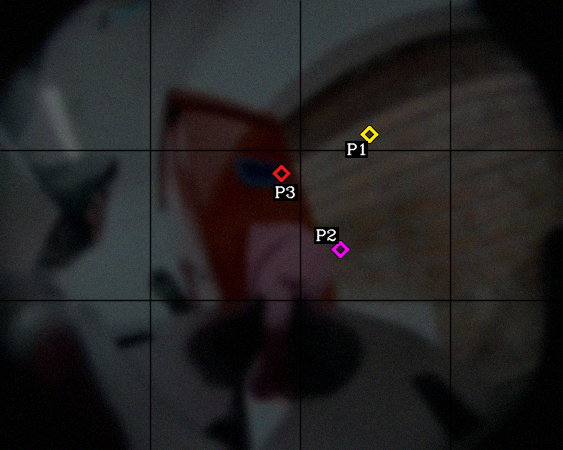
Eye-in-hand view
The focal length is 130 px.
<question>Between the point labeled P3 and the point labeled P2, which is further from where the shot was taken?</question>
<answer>point labeled P2</answer>
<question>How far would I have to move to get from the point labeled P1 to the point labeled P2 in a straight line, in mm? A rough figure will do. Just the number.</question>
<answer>347</answer>
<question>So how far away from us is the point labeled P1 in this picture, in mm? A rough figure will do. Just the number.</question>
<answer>272</answer>
